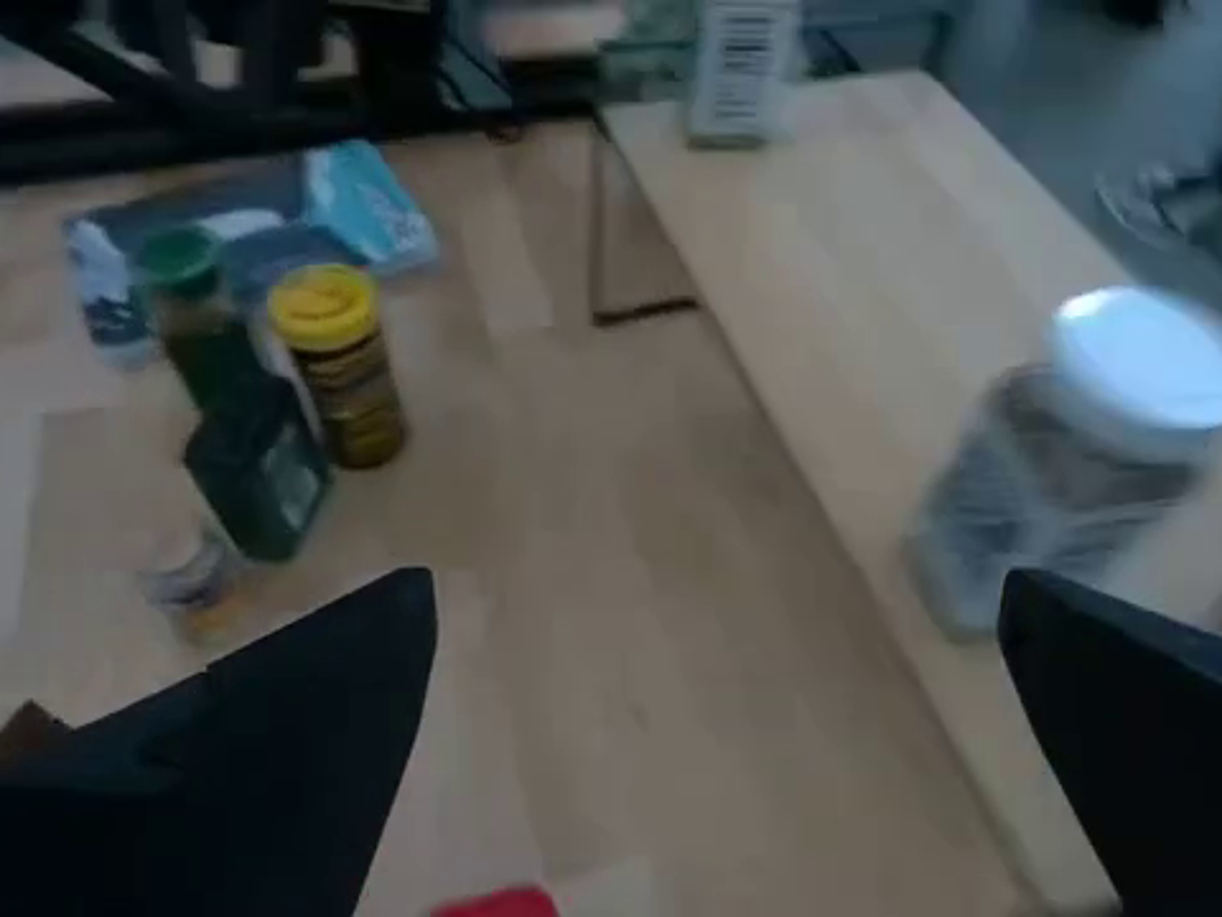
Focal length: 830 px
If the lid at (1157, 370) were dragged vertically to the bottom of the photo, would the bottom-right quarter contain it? yes
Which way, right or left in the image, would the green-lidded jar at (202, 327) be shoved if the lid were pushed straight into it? left
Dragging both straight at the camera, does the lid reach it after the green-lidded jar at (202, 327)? no
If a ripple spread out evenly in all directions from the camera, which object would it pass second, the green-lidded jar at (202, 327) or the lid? the green-lidded jar
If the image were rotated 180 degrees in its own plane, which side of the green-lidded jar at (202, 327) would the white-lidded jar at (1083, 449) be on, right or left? left
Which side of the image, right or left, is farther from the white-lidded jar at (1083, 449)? left
